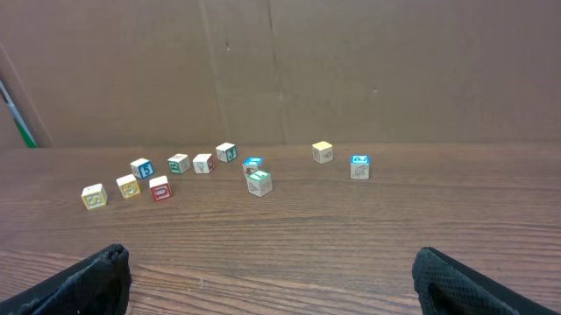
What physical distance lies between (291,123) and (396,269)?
0.394 meters

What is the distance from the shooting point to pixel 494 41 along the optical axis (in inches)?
18.60

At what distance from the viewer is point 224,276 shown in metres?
0.326

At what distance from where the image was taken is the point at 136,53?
2.184 ft

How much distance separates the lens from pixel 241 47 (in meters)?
0.587

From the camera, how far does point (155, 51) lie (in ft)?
2.121

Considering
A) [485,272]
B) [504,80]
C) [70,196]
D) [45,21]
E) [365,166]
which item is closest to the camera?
[485,272]

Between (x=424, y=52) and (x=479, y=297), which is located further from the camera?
(x=424, y=52)

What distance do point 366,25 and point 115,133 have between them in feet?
2.323

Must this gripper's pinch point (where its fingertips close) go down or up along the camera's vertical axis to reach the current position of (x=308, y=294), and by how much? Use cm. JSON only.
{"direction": "down", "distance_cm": 10.8}

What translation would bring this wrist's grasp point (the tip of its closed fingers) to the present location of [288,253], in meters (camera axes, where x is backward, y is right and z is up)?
(-0.253, 0.013, -0.084)

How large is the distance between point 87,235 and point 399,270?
0.440 metres

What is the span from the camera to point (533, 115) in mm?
505

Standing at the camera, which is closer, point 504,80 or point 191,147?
point 504,80

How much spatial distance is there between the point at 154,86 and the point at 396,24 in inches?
21.58

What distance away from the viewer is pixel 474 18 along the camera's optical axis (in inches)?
18.36

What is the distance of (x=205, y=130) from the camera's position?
27.78 inches

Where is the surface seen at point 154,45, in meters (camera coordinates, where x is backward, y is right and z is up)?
(-0.641, -0.280, 0.251)

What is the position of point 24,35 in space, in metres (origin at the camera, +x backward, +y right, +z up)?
(-0.742, -0.667, 0.319)

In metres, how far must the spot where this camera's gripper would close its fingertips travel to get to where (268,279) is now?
0.244

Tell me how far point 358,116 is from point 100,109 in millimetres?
684

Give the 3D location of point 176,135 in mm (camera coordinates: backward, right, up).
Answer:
(-739, -264, 55)

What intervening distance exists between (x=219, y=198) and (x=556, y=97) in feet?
1.975

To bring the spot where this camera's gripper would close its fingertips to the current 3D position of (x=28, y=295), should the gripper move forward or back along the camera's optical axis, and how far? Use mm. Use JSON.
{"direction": "back", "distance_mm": 33}

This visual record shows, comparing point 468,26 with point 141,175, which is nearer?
point 468,26

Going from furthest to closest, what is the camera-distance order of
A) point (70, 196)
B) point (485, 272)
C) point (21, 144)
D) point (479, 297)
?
point (21, 144) > point (70, 196) > point (485, 272) > point (479, 297)

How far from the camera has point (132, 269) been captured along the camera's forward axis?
0.355 metres
